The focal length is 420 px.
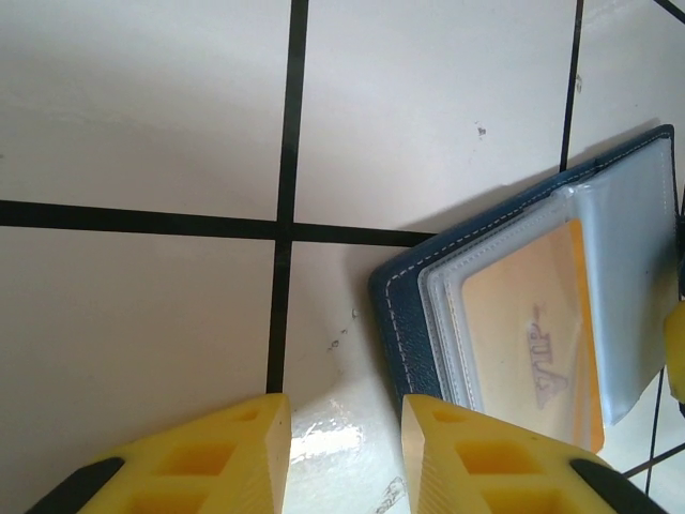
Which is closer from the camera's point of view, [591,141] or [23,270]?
[23,270]

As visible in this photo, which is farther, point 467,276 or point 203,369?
point 467,276

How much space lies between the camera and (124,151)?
0.238ft

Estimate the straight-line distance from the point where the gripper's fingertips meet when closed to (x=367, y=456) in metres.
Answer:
0.022

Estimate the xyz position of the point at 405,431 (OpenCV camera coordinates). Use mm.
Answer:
(14, 37, 90)

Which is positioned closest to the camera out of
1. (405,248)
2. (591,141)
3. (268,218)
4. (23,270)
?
(23,270)

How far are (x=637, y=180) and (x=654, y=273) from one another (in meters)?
0.042

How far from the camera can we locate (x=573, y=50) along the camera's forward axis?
0.452 ft

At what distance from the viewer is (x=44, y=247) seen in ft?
0.223

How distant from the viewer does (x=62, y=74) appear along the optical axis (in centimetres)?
6.7

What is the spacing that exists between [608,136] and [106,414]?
17.7 centimetres

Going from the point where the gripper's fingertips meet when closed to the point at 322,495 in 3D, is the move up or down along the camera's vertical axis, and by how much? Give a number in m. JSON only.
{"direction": "down", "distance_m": 0.023}

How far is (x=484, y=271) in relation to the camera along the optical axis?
0.359ft

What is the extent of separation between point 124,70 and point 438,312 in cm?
8.1

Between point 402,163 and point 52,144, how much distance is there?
0.072 meters

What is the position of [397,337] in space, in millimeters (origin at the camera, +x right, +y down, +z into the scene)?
(13, 18, 98)

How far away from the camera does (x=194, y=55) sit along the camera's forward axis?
7.7 cm

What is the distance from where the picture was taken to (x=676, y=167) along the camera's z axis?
0.186 m

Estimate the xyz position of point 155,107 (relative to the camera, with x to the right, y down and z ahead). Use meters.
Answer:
(-0.033, -0.027, 0.074)

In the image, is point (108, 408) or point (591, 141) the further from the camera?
point (591, 141)

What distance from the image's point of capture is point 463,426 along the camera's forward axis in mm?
74

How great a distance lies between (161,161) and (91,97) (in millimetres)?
14

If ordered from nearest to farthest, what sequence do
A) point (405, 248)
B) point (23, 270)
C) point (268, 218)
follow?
point (23, 270)
point (268, 218)
point (405, 248)

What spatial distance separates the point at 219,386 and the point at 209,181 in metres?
0.041

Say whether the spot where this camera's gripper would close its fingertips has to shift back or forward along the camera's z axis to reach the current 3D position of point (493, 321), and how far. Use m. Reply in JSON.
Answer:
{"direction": "forward", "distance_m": 0.020}

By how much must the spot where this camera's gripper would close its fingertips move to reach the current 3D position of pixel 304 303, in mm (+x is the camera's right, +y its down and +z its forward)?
(-9, -24, 1)

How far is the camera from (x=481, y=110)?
11.7 cm
